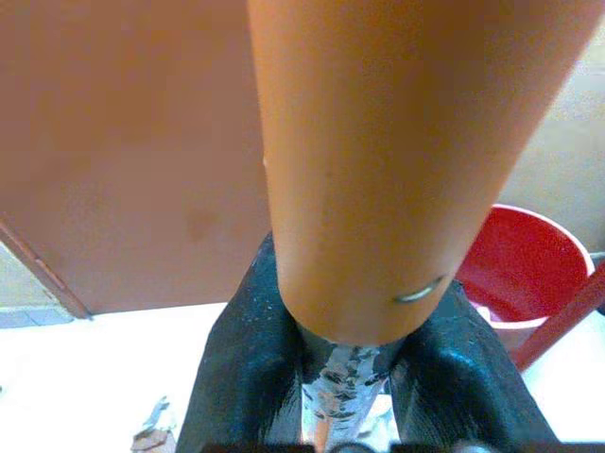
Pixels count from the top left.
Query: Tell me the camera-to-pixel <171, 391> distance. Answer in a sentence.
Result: The depth is 0.809 m.
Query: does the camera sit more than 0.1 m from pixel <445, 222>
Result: no
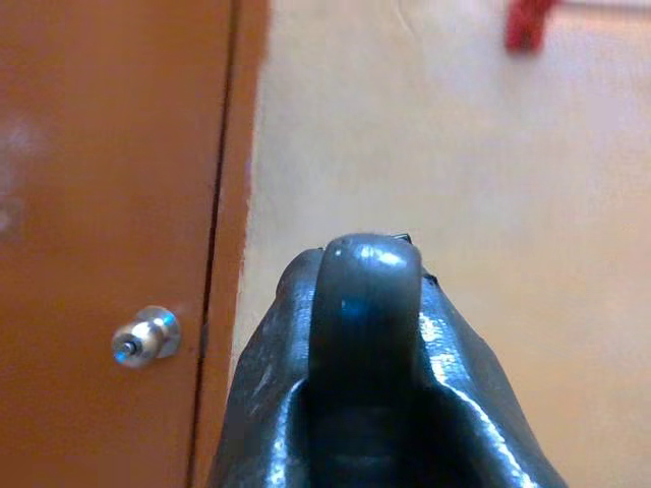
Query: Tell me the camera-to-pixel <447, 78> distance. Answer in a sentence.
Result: The depth is 0.436 m.
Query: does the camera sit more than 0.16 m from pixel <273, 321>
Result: no
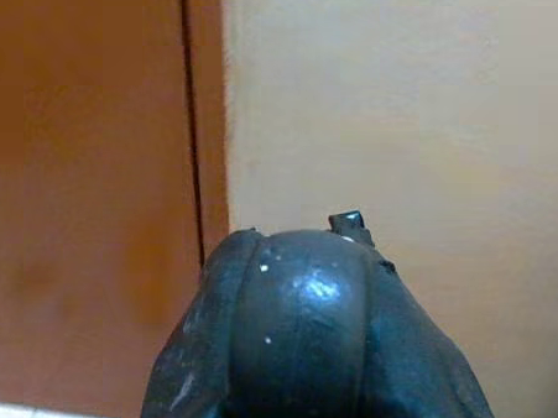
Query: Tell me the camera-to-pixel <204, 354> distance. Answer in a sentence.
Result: The depth is 0.063 m.
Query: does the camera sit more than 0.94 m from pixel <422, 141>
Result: no
